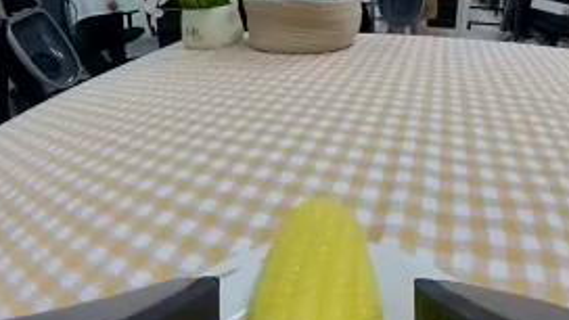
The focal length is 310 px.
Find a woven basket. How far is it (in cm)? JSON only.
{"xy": [281, 24], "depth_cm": 48.1}
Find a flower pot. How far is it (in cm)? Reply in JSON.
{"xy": [206, 28], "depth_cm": 56.0}
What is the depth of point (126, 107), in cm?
35.2
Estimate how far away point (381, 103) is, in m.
0.319
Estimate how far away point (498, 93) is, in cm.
33.1
